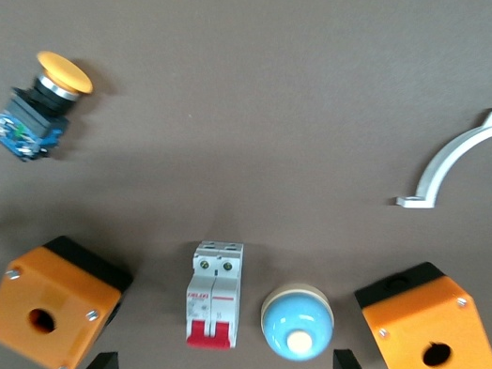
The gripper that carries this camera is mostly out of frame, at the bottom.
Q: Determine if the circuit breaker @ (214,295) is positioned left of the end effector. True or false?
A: true
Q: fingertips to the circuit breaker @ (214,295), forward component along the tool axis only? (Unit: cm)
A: 9.5
